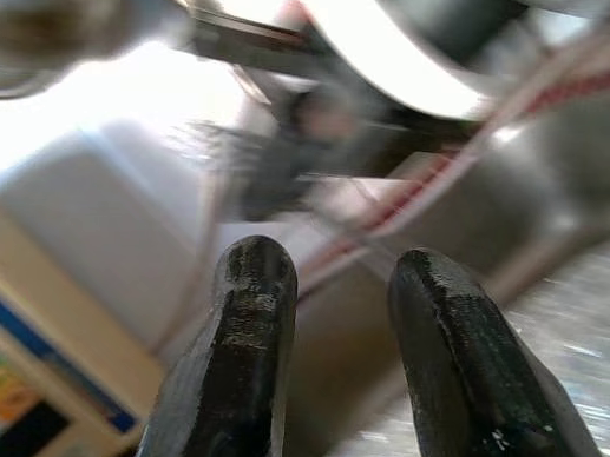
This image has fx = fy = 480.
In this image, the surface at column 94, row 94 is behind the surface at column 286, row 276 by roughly 42.8 centimetres.
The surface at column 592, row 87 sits 40.2 centimetres from the camera.
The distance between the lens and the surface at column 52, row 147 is 50.8 centimetres.
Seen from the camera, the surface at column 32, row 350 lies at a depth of 35.7 centimetres.
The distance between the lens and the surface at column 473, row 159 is 47.8 centimetres.
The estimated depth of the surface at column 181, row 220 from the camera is 53.2 centimetres.
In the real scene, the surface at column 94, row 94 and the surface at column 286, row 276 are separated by 50.4 centimetres, point to point.
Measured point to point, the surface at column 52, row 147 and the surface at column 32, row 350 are 24.1 centimetres apart.
